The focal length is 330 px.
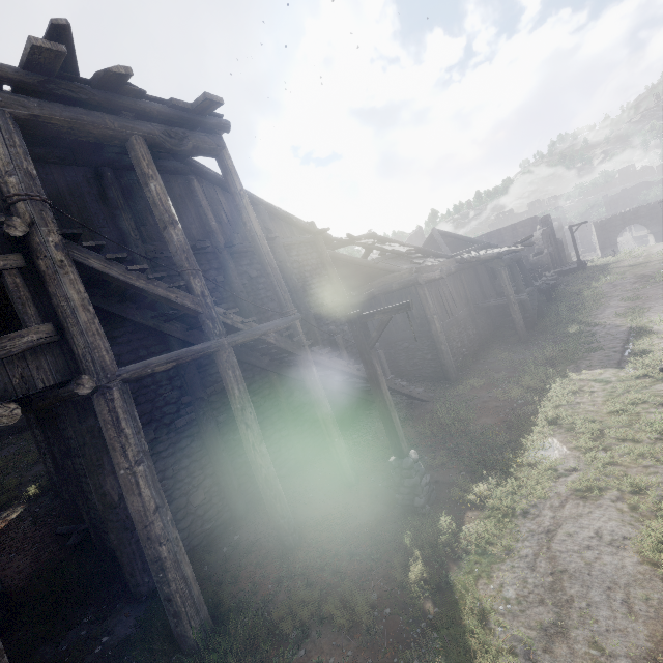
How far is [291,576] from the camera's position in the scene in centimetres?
682

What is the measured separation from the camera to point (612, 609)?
4.38 metres

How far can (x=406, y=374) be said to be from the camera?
16.6m

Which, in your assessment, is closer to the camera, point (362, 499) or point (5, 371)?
point (5, 371)

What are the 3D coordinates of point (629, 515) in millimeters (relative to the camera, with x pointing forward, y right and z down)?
(5699, 5120, 3161)

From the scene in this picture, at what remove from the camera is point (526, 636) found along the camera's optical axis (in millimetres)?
4305

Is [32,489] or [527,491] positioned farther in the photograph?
[32,489]

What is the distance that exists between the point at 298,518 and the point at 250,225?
7.86 m

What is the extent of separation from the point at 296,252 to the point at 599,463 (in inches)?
435

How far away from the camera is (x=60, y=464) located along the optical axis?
32.1 feet

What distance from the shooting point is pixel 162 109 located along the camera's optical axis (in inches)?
294

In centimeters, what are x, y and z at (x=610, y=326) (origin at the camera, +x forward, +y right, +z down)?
(1512, 1273, -21)

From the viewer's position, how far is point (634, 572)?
475 centimetres

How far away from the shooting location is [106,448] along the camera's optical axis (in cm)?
732

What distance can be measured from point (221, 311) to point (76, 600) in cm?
729

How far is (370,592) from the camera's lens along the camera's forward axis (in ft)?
18.6

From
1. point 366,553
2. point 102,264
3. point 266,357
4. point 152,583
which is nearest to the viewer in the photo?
point 102,264

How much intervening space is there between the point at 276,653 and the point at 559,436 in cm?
786

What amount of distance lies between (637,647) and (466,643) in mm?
1932

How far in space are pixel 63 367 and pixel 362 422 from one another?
10.00 m

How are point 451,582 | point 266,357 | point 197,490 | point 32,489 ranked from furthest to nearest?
point 32,489 → point 266,357 → point 197,490 → point 451,582

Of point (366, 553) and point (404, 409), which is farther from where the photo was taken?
point (404, 409)

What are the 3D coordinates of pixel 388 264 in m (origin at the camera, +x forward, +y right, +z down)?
(16.27, 2.82, -3.28)
